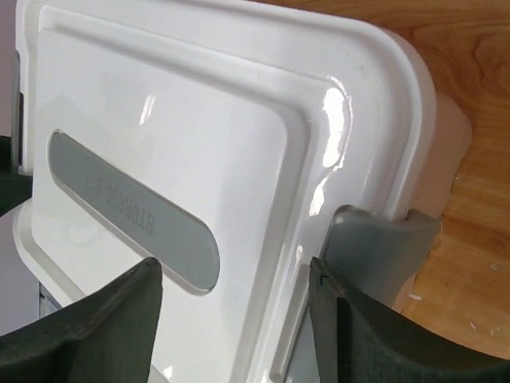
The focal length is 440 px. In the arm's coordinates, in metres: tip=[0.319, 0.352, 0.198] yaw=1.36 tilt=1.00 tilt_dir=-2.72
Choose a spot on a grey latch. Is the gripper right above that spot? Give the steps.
Grey latch: pixel (376, 248)
Going straight down, the gripper lands at: (277, 257)
Error right in the picture: about 0.039 m
Error up in the picture: about 0.008 m
Picture right, in the arm's axes = (cos(yaw), sin(yaw)) = (cos(1.36), sin(1.36)) = (0.209, 0.978)
Picture up, in the arm's axes = (-sin(yaw), cos(yaw)) = (-0.978, 0.209)
Move = error right * picture right + error up * picture up = 0.039 * (0.209, 0.978) + 0.008 * (-0.978, 0.209) = (0.000, 0.040) m
New position = tip + move = (0.319, 0.352) + (0.000, 0.040) = (0.319, 0.392) m
Distance to move = sqrt(0.000^2 + 0.040^2) = 0.040 m
Lined up (within 0.02 m)? 0.040 >= 0.02, so no
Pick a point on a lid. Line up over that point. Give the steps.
Lid: pixel (228, 116)
Going straight down, the gripper lands at: (277, 257)
Error right in the picture: about -0.021 m
Error up in the picture: about 0.052 m
Picture right, in the arm's axes = (cos(yaw), sin(yaw)) = (cos(1.36), sin(1.36)) = (0.209, 0.978)
Picture up, in the arm's axes = (-sin(yaw), cos(yaw)) = (-0.978, 0.209)
Move = error right * picture right + error up * picture up = -0.021 * (0.209, 0.978) + 0.052 * (-0.978, 0.209) = (-0.055, -0.010) m
New position = tip + move = (0.319, 0.352) + (-0.055, -0.010) = (0.264, 0.342) m
Distance to move = sqrt((-0.055)^2 + (-0.010)^2) = 0.056 m
Lined up to begin with (within 0.02 m)? 0.056 >= 0.02, so no
